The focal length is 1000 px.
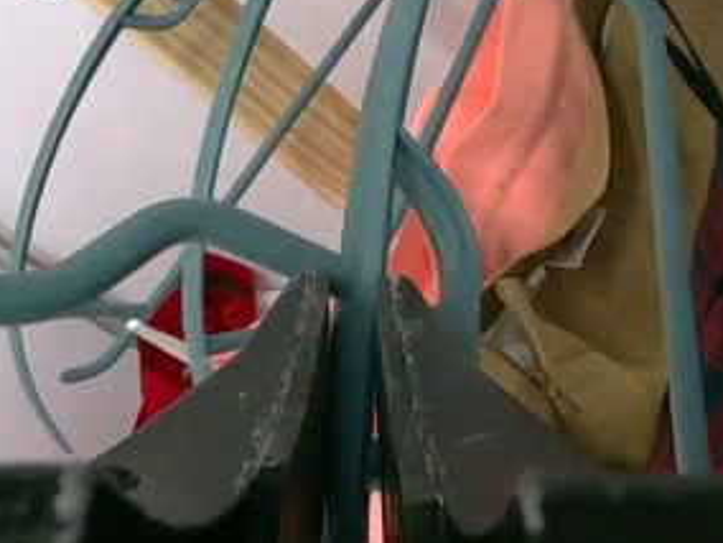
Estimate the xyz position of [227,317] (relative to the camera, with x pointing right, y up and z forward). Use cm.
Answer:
(-12.8, -4.3, 92.4)

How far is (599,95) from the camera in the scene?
0.461 meters

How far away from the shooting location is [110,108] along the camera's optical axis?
30.89 inches

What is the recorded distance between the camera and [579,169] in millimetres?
458

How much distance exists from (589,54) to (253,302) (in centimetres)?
52.7

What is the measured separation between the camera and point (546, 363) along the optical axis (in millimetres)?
403

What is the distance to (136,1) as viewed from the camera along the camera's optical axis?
16.21 inches

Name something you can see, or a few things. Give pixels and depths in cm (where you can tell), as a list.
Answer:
- hanger (380, 108)
- pink garment (533, 131): 53.2 cm

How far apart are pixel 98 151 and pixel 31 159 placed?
0.068m

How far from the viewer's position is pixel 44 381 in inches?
40.21

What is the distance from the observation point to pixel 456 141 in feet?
1.844

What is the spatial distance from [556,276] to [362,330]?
344 mm

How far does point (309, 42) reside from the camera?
65.5 centimetres

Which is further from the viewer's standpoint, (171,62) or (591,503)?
(171,62)

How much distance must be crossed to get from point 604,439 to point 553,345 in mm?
43

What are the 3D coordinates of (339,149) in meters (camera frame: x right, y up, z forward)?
(-0.013, 0.063, 0.512)
